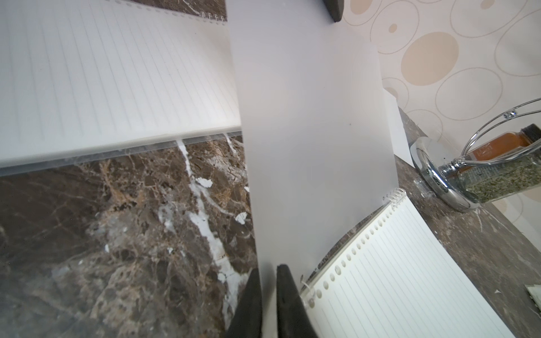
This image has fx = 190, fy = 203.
- A point further along the ray from the lined notebook at x=391, y=288 past the lined page at x=117, y=74 lies on which side of the lined page at x=117, y=74, right or left?
- Left
- If someone said the lined page at x=117, y=74 is to the right of the lined notebook at x=391, y=288 in this photo, would they be right?
- No
- Using screen coordinates where y increases downward, is the dy needed to move a cursor from the lined page at x=117, y=74 to the lined notebook at x=391, y=288 negative or positive?
- Positive
- If this photo were turned upside down, which would then appear lower in it: the lined page at x=117, y=74 or the lined notebook at x=391, y=288?
- The lined page
